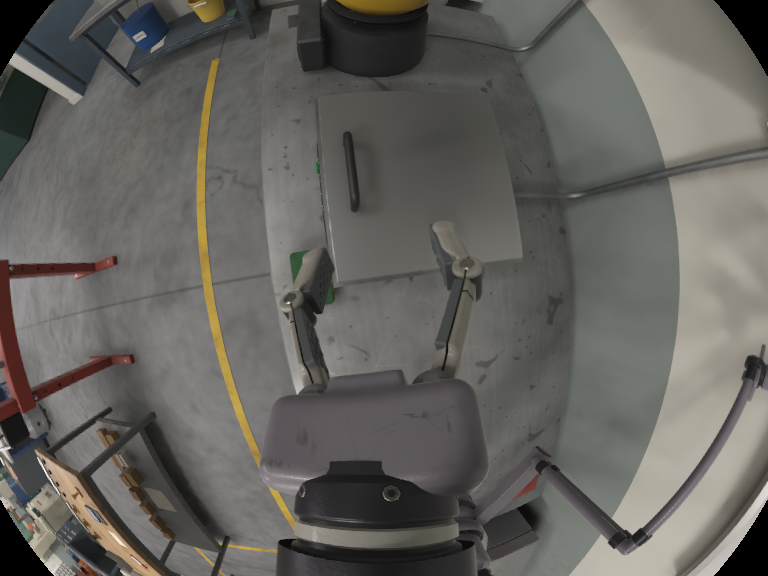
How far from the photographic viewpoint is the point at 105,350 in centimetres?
111.1

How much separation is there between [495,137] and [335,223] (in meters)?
0.246

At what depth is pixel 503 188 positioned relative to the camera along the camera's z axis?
304 millimetres

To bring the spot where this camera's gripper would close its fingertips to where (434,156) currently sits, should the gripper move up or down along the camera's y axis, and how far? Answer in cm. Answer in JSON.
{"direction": "up", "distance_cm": 14.6}

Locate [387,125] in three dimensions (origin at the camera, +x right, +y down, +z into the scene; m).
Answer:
(0.004, -0.197, 0.279)

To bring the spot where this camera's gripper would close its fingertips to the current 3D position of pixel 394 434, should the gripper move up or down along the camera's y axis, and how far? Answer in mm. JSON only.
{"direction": "down", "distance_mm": 44}

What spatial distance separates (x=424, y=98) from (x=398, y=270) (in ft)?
0.761

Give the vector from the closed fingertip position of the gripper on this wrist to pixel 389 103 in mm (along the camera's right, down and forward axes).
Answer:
(9, -219, 148)

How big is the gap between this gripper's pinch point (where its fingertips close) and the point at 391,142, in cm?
22.1

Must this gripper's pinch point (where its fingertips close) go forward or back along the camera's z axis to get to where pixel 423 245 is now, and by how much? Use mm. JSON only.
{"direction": "forward", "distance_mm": 166}

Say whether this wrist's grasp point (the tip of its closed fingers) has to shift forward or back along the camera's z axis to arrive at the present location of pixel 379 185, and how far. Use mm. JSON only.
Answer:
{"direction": "forward", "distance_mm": 155}

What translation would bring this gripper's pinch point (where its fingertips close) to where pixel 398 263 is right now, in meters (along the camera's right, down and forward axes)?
(0.019, -0.014, 0.164)

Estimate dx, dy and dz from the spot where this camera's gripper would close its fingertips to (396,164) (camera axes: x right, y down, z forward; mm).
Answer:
(17, -130, 155)

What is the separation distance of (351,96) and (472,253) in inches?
9.84

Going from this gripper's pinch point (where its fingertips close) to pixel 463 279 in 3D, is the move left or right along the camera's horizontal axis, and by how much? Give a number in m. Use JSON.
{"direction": "right", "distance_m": 0.031}

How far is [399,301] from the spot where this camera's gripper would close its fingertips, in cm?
35.5

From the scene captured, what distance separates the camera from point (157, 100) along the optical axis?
1034 millimetres

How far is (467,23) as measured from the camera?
1.480 feet

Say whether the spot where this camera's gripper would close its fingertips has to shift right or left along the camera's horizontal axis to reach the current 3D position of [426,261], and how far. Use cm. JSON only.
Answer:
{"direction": "right", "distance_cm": 5.1}

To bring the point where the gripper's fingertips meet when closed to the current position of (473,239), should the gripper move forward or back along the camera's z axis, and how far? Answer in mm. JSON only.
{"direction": "forward", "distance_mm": 174}
